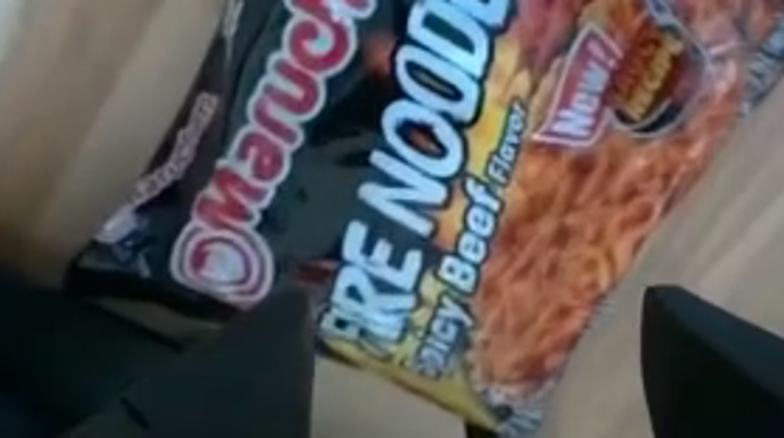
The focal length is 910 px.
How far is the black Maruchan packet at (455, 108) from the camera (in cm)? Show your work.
True size ≈ 9.9 cm
Edge pixels: (229, 2), (666, 207)
Apparent size = √((666 − 229)² + (207 − 2)²) = 483 px
Depth = focal length × true size ÷ apparent size = 910 × 9.9 ÷ 483 = 18.7 cm
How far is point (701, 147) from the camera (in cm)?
18.7
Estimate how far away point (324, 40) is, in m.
0.174
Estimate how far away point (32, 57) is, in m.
0.204
